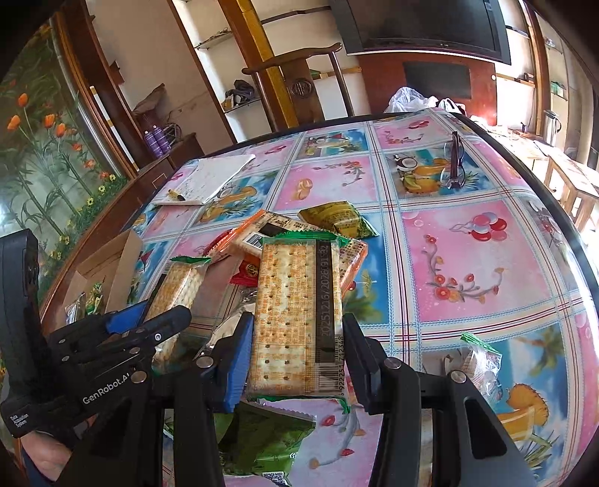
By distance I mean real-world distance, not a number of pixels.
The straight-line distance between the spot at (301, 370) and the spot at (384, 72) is 160.1 cm.
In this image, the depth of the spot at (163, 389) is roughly 6.2 cm.
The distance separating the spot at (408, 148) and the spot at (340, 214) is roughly 21.4 cm.
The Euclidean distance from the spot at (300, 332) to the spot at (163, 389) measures 6.7 cm.
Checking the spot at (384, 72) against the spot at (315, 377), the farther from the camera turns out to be the spot at (384, 72).
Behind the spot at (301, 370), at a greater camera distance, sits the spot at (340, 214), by 10.7 cm.
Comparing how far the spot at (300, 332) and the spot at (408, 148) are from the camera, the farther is the spot at (408, 148).
